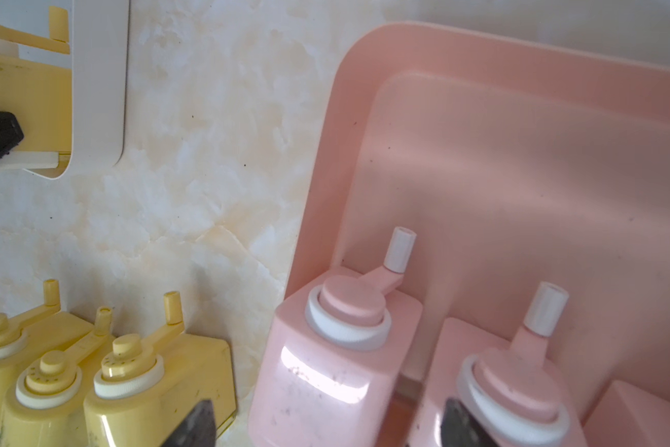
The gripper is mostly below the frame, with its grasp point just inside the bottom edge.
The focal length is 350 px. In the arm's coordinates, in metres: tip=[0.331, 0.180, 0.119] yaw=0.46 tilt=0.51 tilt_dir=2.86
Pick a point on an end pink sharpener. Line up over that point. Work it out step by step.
End pink sharpener: at (344, 327)
Where the gripper would land: (361, 372)
Gap right in the picture: about -0.009 m
Gap up in the picture: about 0.012 m
Picture right, in the arm's axes = (cos(yaw), sin(yaw)) = (cos(0.46), sin(0.46)) = (0.896, 0.444)
Picture up, in the arm's axes = (-sin(yaw), cos(yaw)) = (-0.444, 0.896)
Move = gap right * picture right + gap up * picture up = -0.009 * (0.896, 0.444) + 0.012 * (-0.444, 0.896) = (-0.013, 0.007) m
Goal = tip + move = (0.331, 0.180) + (-0.013, 0.007) = (0.318, 0.187) m
Length of the move = sqrt((-0.013)^2 + 0.007^2) = 0.015 m
Lined up to begin with (within 0.02 m)? 0.015 < 0.02, so yes
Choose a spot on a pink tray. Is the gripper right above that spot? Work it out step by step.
Pink tray: at (638, 183)
Where the gripper would land: (361, 372)
Gap right in the picture: about 0.098 m
Gap up in the picture: about 0.062 m
Picture right, in the arm's axes = (cos(yaw), sin(yaw)) = (cos(0.46), sin(0.46)) = (0.896, 0.444)
Picture up, in the arm's axes = (-sin(yaw), cos(yaw)) = (-0.444, 0.896)
Move = gap right * picture right + gap up * picture up = 0.098 * (0.896, 0.444) + 0.062 * (-0.444, 0.896) = (0.060, 0.099) m
Goal = tip + move = (0.331, 0.180) + (0.060, 0.099) = (0.391, 0.279) m
Length of the move = sqrt(0.060^2 + 0.099^2) = 0.116 m
Lined up (within 0.02 m)? 0.116 >= 0.02, so no
